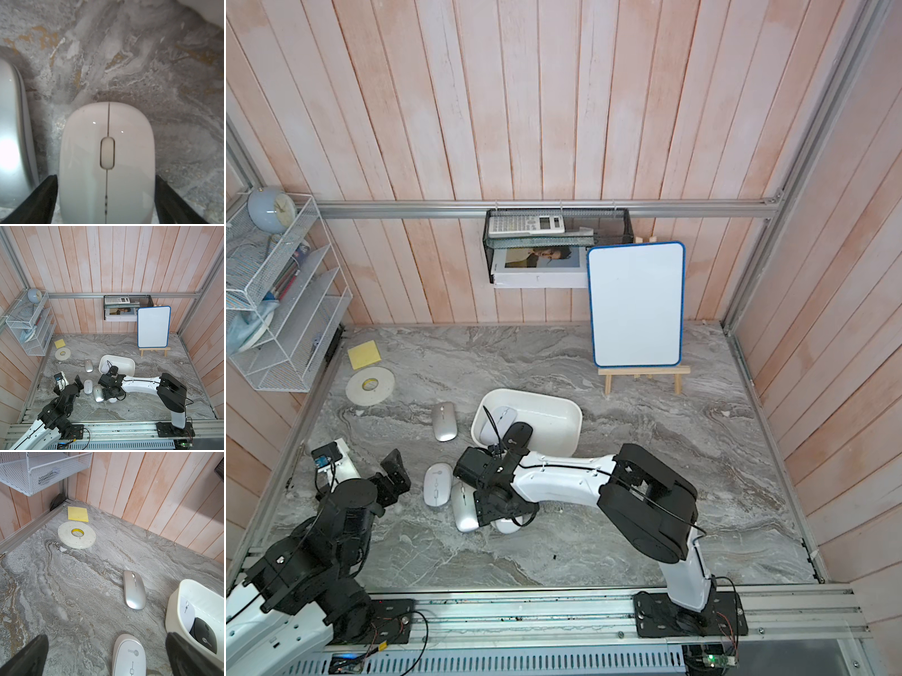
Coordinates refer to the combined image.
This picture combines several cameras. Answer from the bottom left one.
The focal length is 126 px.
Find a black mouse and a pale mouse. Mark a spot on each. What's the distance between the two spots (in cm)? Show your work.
Black mouse: pixel (204, 634), depth ≈ 27.9 cm
Pale mouse: pixel (129, 655), depth ≈ 21.7 cm
Difference in the image plane ≈ 17.9 cm
Depth difference = 27.9 - 21.7 = 6.2 cm
Total distance = sqrt(difference in the image plane^2 + depth difference^2) = sqrt(17.9^2 + 6.2^2) = 18.9 cm
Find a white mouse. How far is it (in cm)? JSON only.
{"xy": [187, 609], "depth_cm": 31.3}
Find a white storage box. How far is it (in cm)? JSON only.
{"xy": [172, 607], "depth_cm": 29.1}
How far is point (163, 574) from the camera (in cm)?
41.2
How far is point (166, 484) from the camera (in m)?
0.477
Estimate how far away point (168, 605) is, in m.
0.341
